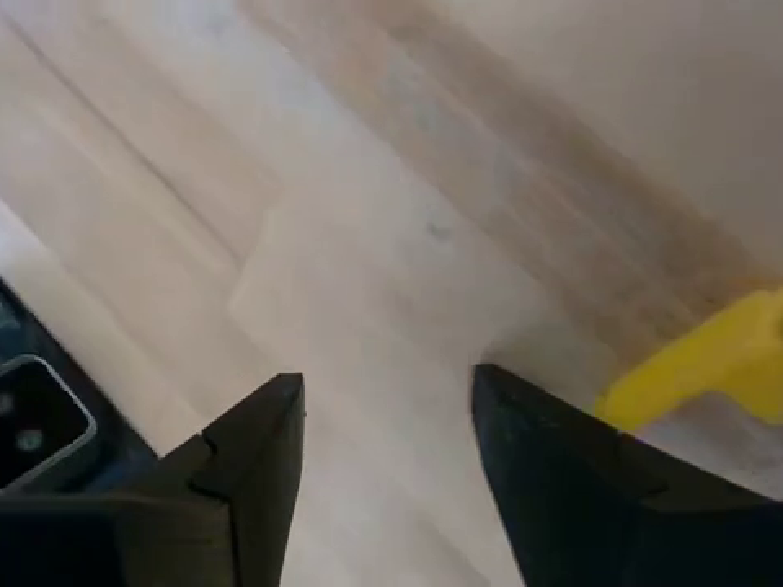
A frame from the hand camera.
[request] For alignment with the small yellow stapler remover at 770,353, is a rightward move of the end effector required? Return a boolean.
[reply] True
